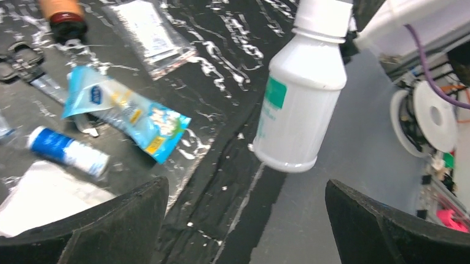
<question>To nest the scissors onto the white bottle located at (307, 76), which horizontal direction must the scissors move as the camera sees it: left or right?</question>
<answer>Right.</answer>
<question>Hooking the white bottle located at (307, 76) and towing it leftward across the picture would take it which way, away from the centre or toward the centre?</question>
<answer>Toward the centre.</answer>
<question>Would an arrow drawn from the gripper pointing away from the scissors aim to the right or left?</question>
<answer>Right.</answer>
<question>Suppose the white bottle located at (307, 76) and the scissors were shifted, keeping their distances from the camera, so it looked straight through both. Which would be at the back, the white bottle located at (307, 76) or the scissors?</question>
<answer>The scissors.</answer>
<question>For an observer way out past the scissors and the white bottle located at (307, 76), facing the camera, which would be the foreground object, the white bottle located at (307, 76) or the scissors?</question>
<answer>The scissors.</answer>
